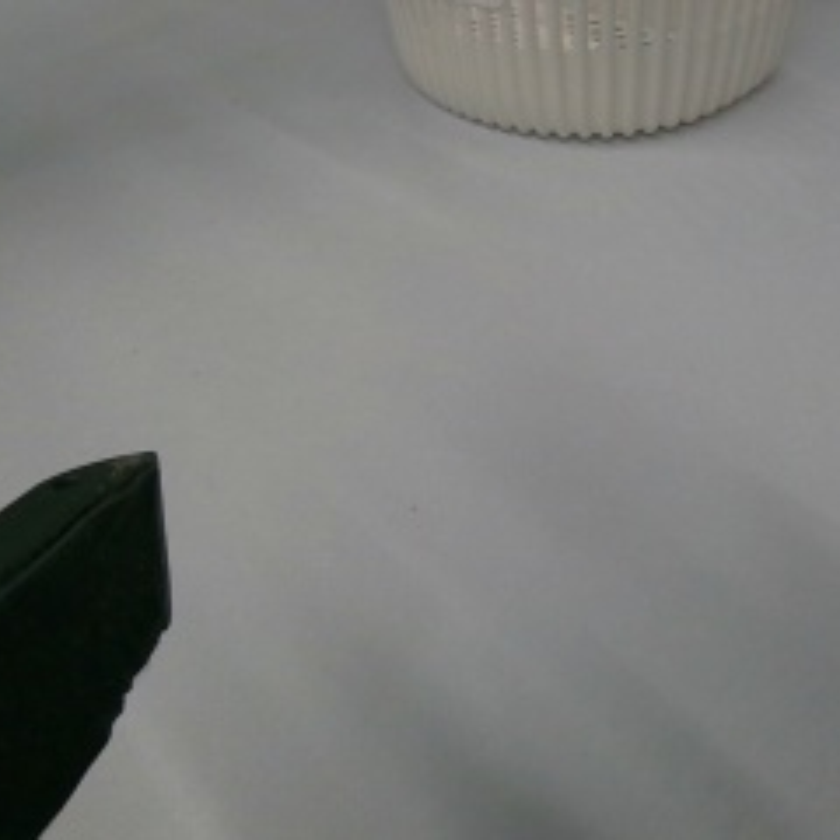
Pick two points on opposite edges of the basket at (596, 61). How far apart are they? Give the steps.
Physical size: about 12.7 cm
Edges: (407, 70), (775, 70)
Size in pixels = 775 - 407 = 368 px
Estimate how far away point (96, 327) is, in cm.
22.7
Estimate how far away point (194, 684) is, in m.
0.148
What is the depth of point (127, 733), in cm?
14.3
